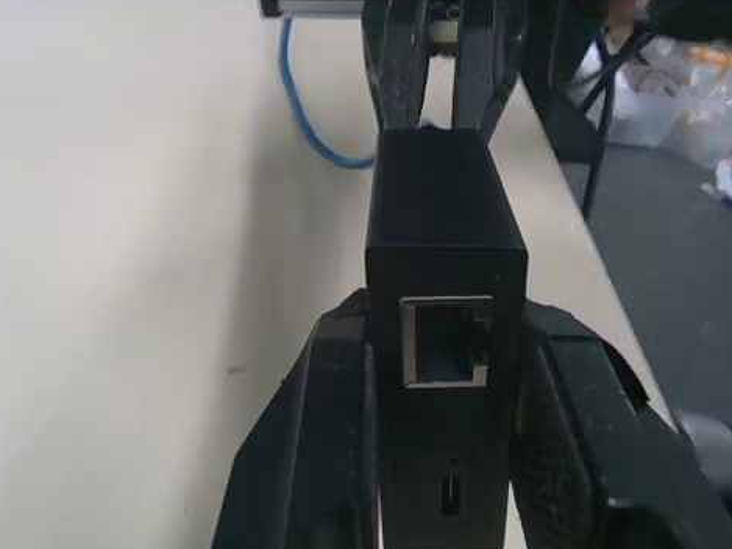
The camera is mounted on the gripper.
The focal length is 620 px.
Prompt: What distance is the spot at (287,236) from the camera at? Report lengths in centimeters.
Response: I'd estimate 26 cm.

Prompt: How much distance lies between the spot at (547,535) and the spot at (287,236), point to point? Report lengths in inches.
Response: roughly 8 in

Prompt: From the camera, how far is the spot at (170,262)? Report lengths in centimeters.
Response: About 24 cm from the camera.

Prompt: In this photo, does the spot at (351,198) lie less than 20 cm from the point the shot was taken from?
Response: no

